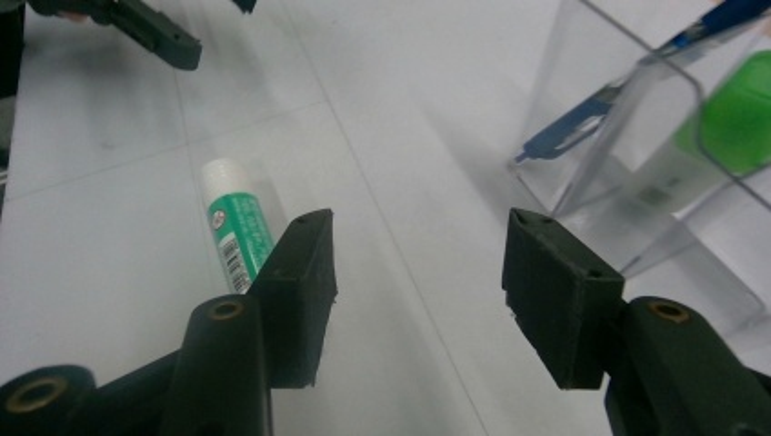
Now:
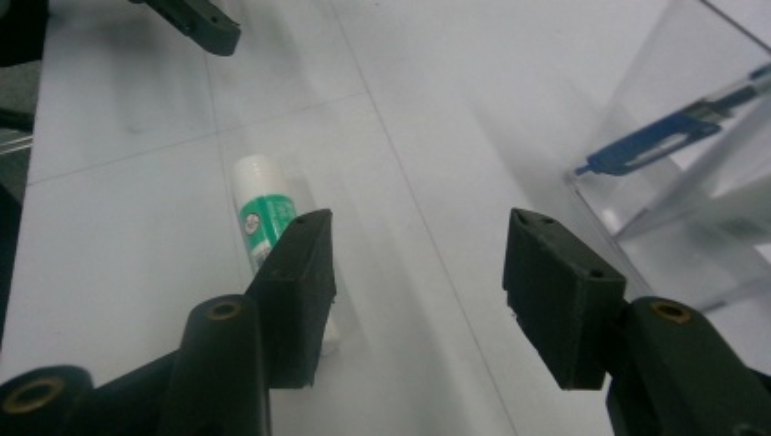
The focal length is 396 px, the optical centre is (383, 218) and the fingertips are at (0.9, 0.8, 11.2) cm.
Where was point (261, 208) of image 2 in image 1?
[227, 204]
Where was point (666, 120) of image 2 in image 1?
[582, 105]
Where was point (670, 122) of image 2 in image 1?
[585, 107]
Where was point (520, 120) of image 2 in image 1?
[467, 118]
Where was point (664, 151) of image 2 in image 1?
[585, 133]
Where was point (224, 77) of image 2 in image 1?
[193, 94]
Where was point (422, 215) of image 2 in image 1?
[379, 206]
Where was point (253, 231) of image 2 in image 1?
[220, 225]
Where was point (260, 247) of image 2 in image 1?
[226, 239]
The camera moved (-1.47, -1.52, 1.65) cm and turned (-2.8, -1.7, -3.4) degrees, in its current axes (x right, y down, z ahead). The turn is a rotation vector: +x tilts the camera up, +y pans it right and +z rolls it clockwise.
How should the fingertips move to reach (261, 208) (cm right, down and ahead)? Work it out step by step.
In image 1: (227, 204)
Lens distortion: small
Without the rotation = (227, 204) rotated by (2.8, 1.7, 3.4) degrees = (242, 176)
Shift in y = 176 − 208 = -32 px
Pixels from centre = 176 − 218 = -42 px
Depth = (focal length × move down − pixels from centre × move ahead) / shift = (396 × (-1.52) − (-42) × 1.65) / (-32) = (-601.92 − (-69.3)) / (-32) = -532.62 / (-32) = 16.6 cm
Right of the camera = (x − centre x) × depth / focal length = (261 − 383) × 16.6 / 396 = -5.1 cm
Down from the camera = (y − centre y) × depth / focal length = (208 − 218) × 16.6 / 396 = -0.4 cm
Offset = (right, down, depth) − fingertips = (-5.1, -0.4, 16.6) − (0.9, 0.8, 11.2) = (-6.0, -1.2, 5.4) cm
Would the fingertips close on that exact spot? no
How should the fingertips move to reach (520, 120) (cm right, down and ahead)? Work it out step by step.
In image 1: (467, 118)
Lens distortion: small
Without the rotation = (467, 118) rotated by (2.8, 1.7, 3.4) degrees = (487, 102)
Shift in x = 487 − 520 = -33 px
Pixels from centre = 487 − 383 = 104 px
Depth = (focal length × move right − pixels from centre × move ahead) / shift = (396 × (-1.47) − 104 × 1.65) / (-33) = (-582.12 − 171.6) / (-33) = -753.72 / (-33) = 22.8 cm
Right of the camera = (x − centre x) × depth / focal length = (520 − 383) × 22.8 / 396 = 7.9 cm
Down from the camera = (y − centre y) × depth / focal length = (120 − 218) × 22.8 / 396 = -5.6 cm
Offset = (right, down, depth) − fingertips = (7.9, -5.6, 22.8) − (0.9, 0.8, 11.2) = (7.0, -6.4, 11.6) cm
Would the fingertips close on that exact spot? no
